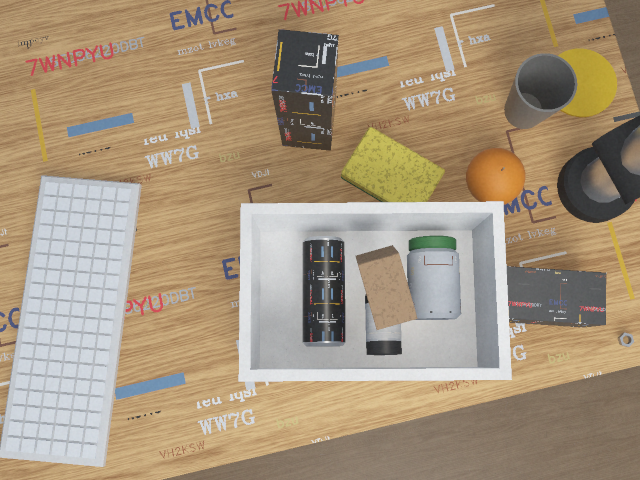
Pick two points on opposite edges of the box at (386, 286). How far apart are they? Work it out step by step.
Physical size: about 4.4 cm
Opposite edges: (366, 292), (406, 281)
Size in the image = sqrt((406 - 366)^2 + (292 - 281)^2) = 41 px
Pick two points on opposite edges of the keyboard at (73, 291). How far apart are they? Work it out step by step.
Physical size: about 35.5 cm
Opposite edges: (51, 461), (88, 179)
Size in the image = sqrt((88 - 51)^2 + (461 - 179)^2) = 284 px
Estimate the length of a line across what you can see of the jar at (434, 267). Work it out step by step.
Physical size: about 10.0 cm
Opposite edges: (434, 236), (434, 319)
Size in the image = 319 - 236 = 83 px
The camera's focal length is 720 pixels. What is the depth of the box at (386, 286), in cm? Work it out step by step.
Distance from the camera = focal length * physical size / size in the image = 720 * 4.4 / 41 = 77.3 cm
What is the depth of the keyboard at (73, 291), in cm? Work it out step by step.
Distance from the camera = focal length * physical size / size in the image = 720 * 35.5 / 284 = 90.0 cm
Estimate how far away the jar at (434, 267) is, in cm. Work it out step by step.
Distance from the camera = focal length * physical size / size in the image = 720 * 10.0 / 83 = 86.7 cm
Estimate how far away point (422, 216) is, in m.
0.839
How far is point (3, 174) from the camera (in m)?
0.953
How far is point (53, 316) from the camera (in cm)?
90.6
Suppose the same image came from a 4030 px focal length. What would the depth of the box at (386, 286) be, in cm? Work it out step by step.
Distance from the camera = focal length * physical size / size in the image = 4030 * 4.4 / 41 = 432.5 cm
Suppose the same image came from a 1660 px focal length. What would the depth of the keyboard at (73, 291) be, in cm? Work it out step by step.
Distance from the camera = focal length * physical size / size in the image = 1660 * 35.5 / 284 = 207.5 cm
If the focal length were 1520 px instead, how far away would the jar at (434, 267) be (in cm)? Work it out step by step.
Distance from the camera = focal length * physical size / size in the image = 1520 * 10.0 / 83 = 183.1 cm
